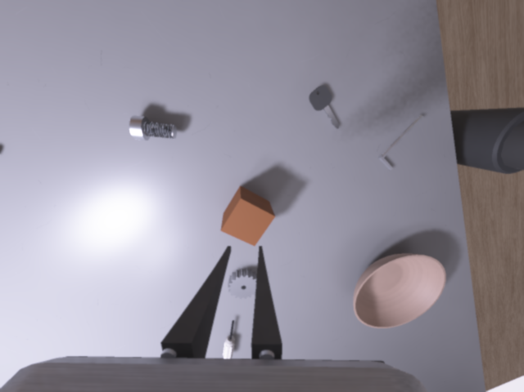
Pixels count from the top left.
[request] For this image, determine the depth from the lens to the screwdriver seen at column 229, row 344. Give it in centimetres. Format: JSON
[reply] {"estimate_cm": 34.9}
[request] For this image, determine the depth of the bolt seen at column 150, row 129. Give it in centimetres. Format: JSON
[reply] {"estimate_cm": 20.8}
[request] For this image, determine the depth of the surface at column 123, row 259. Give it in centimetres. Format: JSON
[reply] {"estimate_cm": 28.2}
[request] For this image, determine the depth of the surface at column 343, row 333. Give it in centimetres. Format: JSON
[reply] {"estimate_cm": 40.3}
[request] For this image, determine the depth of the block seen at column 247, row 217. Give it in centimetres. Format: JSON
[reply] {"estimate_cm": 22.8}
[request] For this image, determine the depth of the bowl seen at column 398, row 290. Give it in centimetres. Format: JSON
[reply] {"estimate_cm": 36.5}
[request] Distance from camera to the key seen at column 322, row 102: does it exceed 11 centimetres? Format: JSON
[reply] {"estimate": true}
